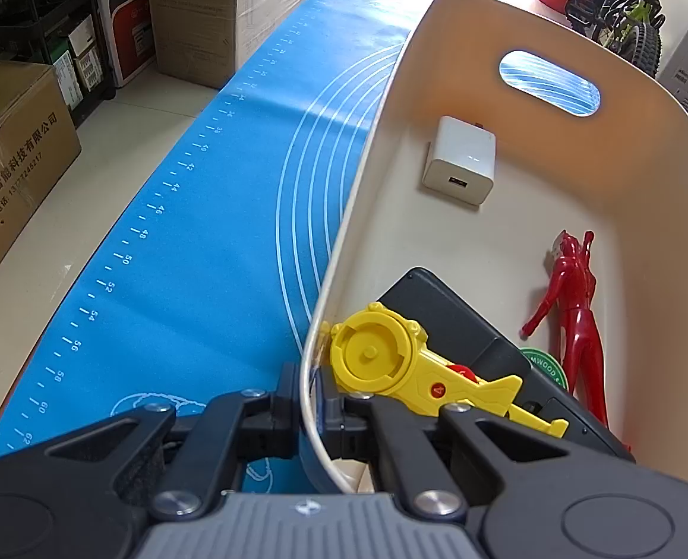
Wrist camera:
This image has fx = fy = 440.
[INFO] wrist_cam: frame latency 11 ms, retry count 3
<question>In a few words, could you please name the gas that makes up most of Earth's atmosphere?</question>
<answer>Nitrogen</answer>
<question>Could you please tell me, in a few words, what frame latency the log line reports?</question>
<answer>11 ms</answer>
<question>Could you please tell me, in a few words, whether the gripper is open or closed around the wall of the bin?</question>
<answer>Closed, or nearly closed</answer>
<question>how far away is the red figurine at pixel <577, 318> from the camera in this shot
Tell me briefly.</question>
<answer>The depth is 252 mm.</answer>
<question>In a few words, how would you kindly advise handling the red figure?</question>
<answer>Grip its torso gently</answer>
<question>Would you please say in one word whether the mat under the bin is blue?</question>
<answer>Yes</answer>
